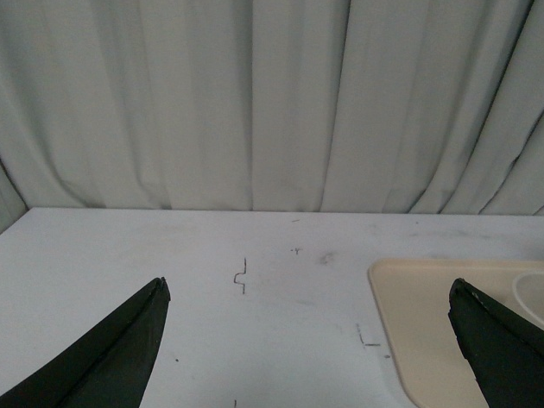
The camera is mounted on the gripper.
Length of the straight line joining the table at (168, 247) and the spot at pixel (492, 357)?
About 49.3 cm
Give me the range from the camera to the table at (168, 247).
About 52.7 cm
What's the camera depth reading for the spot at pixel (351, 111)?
About 48.3 cm
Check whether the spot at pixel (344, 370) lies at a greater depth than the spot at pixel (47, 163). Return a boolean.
False
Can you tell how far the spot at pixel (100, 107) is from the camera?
About 48.5 cm
